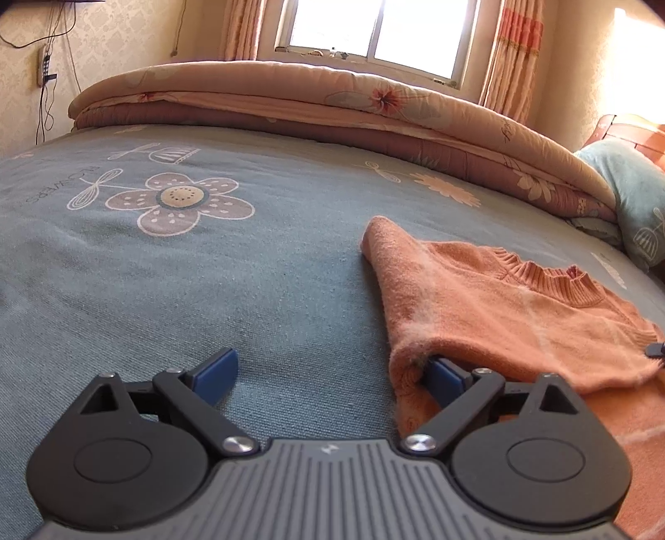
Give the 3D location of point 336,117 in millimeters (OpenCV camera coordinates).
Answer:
(16, -398, 684)

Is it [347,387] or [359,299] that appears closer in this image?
[347,387]

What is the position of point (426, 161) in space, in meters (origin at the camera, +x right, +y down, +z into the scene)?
(0.245, -0.301, 0.720)

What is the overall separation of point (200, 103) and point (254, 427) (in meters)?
0.83

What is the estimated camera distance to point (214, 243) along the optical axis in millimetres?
246

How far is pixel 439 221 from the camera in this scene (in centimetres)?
39.3

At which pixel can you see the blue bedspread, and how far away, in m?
(207,270), 0.213 m

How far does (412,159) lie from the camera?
0.72m

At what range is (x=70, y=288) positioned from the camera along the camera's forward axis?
16.4cm

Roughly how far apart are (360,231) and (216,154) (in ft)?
1.02

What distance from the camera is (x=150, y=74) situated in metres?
0.62

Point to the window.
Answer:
(374, 33)

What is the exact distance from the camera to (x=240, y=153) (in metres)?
0.49

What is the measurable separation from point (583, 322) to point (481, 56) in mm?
2390

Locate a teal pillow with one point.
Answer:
(631,191)

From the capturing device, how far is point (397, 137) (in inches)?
27.54

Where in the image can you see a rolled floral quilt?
(353,104)

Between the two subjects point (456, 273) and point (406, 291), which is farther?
point (456, 273)

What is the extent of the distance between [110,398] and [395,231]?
209mm

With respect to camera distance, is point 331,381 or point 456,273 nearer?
point 331,381

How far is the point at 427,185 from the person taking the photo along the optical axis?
539 mm

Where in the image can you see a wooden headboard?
[631, 131]
